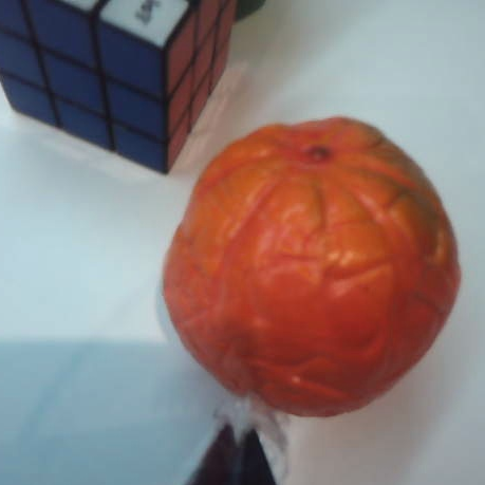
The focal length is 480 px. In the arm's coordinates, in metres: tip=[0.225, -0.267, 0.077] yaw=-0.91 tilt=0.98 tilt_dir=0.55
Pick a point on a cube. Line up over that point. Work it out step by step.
Cube: at (107, 74)
Going straight down, the gripper lands at: (221, 462)
Offset right in the picture ≈ -0.042 m
Offset up in the picture ≈ 0.095 m
Picture right, in the arm's axes = (cos(yaw), sin(yaw)) = (cos(-0.91), sin(-0.91)) = (0.614, -0.790)
Picture up, in the arm's axes = (-sin(yaw), cos(yaw)) = (0.790, 0.614)
Move = offset right * picture right + offset up * picture up = -0.042 * (0.614, -0.790) + 0.095 * (0.790, 0.614) = (0.049, 0.092) m
Goal = tip + move = (0.225, -0.267) + (0.049, 0.092) = (0.274, -0.175) m
Length of the move = sqrt(0.049^2 + 0.092^2) = 0.104 m
Already lined up (within 0.02 m)? 0.104 >= 0.02, so no
